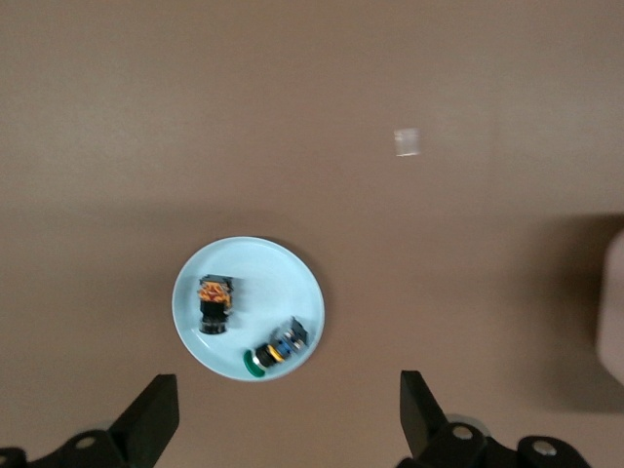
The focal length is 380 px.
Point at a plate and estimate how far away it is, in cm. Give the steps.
Location: (276, 288)
Edge pixels: (173, 309), (324, 309)
Size in pixels = 324 − 173 = 151 px
Actual size ≈ 18.7 cm
Depth = focal length × actual size ÷ size in pixels = 380 × 18.7 ÷ 151 = 47.1 cm
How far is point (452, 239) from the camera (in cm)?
44.6
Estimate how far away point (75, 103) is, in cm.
44.0
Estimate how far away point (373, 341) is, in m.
0.477
